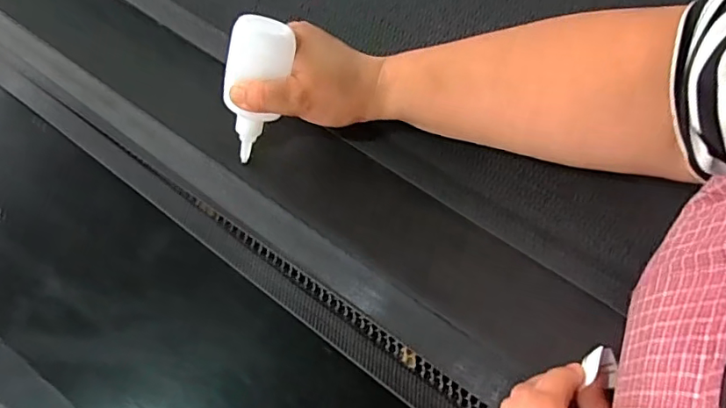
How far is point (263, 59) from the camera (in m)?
0.394
